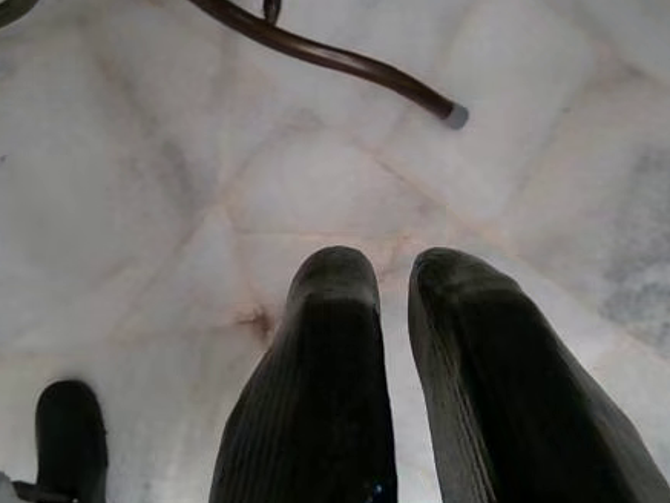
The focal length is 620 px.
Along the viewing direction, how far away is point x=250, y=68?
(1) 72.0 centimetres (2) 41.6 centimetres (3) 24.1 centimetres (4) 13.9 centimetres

(1) 72.0 centimetres

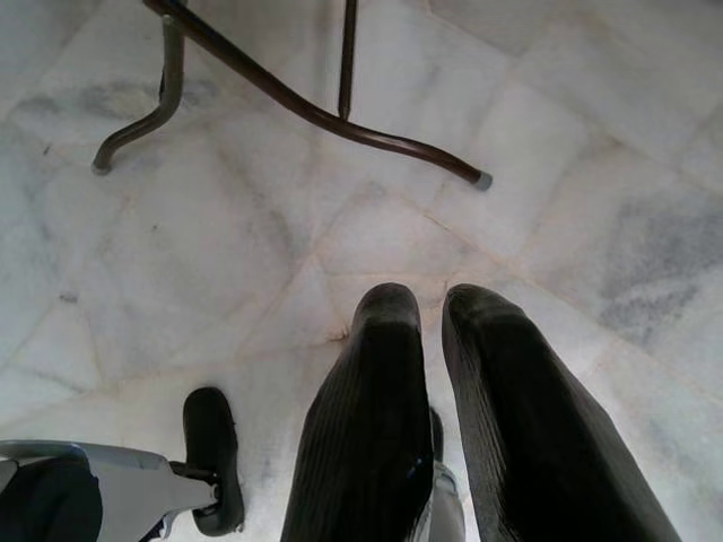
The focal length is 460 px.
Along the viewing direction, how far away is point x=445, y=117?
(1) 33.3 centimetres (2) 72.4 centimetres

(2) 72.4 centimetres

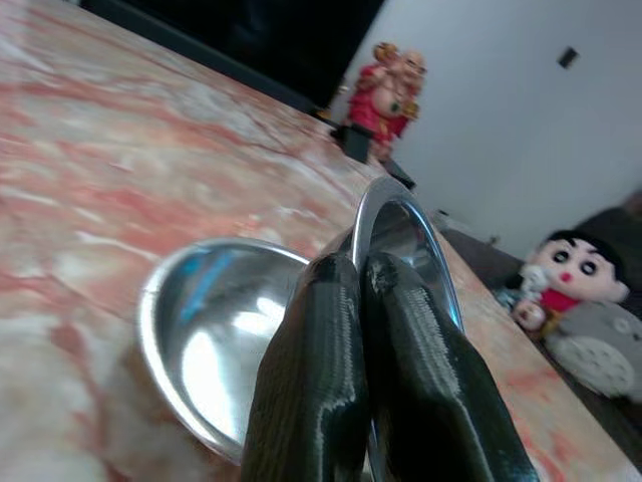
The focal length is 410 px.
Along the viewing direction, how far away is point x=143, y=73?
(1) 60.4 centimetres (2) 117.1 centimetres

(1) 60.4 centimetres

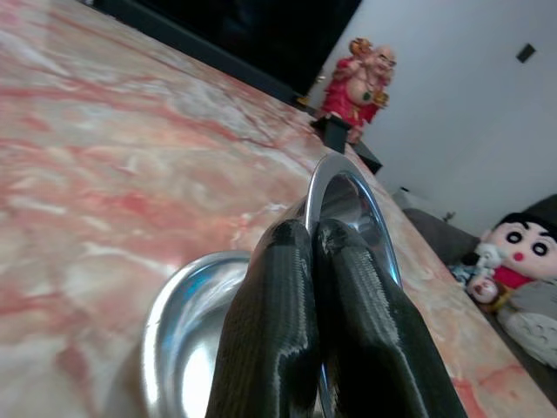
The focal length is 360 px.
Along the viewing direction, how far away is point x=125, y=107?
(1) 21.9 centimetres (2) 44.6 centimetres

(2) 44.6 centimetres

